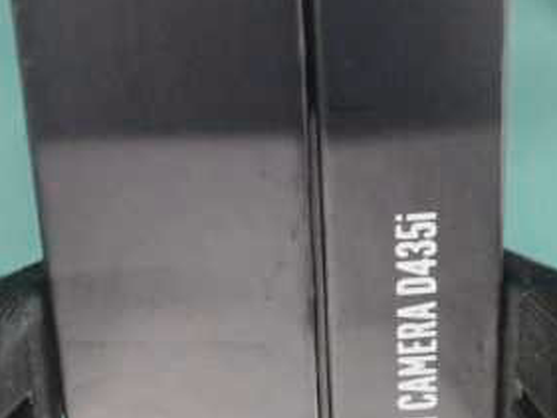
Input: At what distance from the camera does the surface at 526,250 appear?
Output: 15.0 in
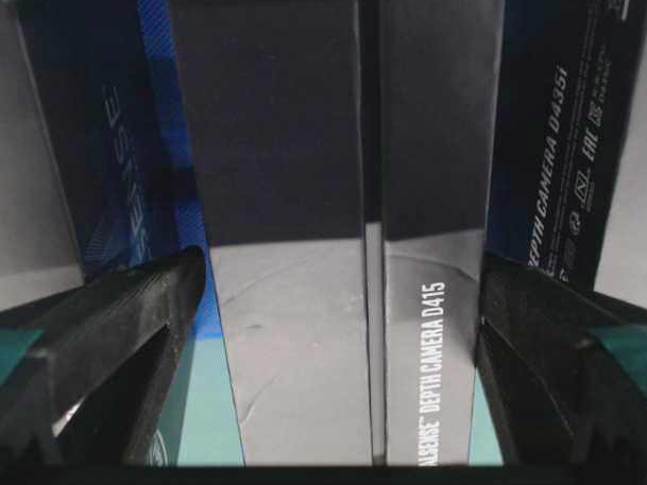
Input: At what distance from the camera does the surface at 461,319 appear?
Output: 5.6 in
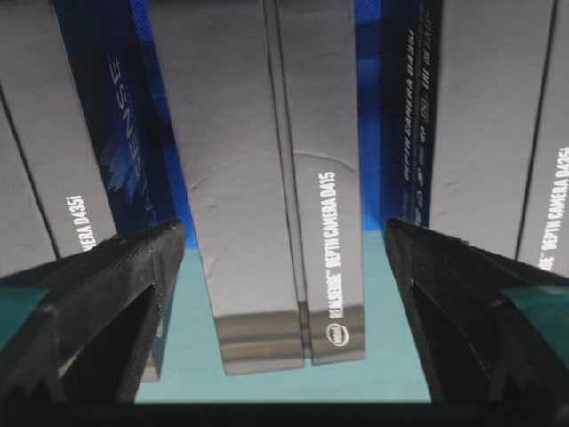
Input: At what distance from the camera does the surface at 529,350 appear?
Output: 3.5 in
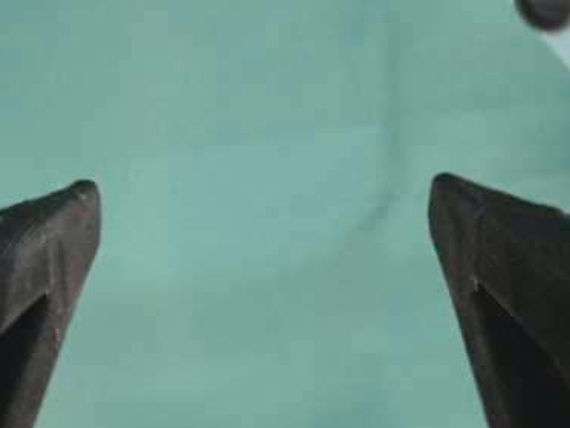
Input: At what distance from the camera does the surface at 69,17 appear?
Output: 14.2 in
